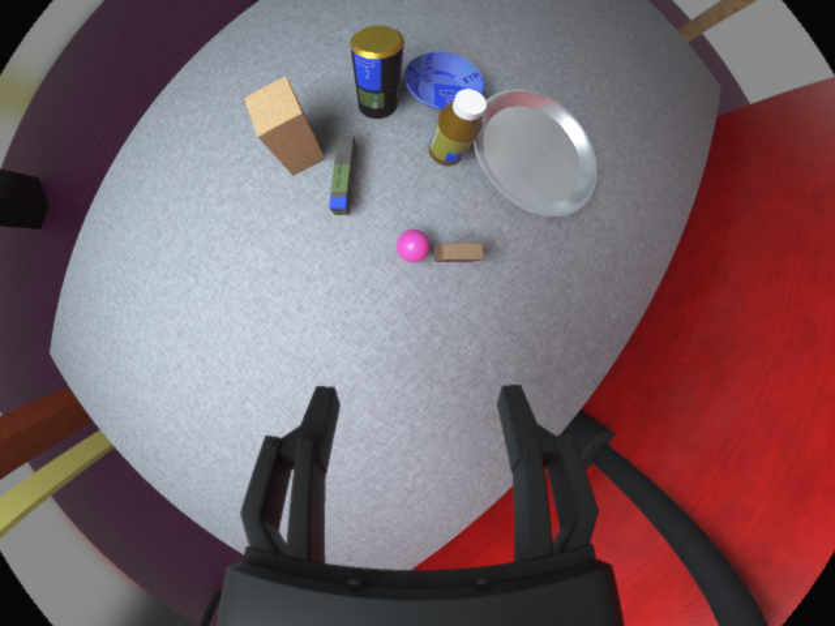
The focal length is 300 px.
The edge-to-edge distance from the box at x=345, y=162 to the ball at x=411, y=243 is 7 centimeters.
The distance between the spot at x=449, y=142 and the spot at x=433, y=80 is 15 centimeters.
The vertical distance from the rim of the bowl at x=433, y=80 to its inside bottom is 3 centimeters.
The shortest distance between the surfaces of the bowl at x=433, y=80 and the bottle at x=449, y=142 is 2 centimeters.
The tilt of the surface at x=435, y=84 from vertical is 90 degrees.
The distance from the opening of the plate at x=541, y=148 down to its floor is 2 centimeters.
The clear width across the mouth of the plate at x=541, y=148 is 19 centimeters.
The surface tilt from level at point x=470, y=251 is 0 degrees.
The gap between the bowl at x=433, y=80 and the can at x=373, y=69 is 1 centimeter.
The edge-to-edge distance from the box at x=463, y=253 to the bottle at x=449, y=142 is 11 centimeters.
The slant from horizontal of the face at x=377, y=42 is 0 degrees.
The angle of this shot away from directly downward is 9 degrees.
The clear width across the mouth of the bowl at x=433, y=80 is 10 centimeters.
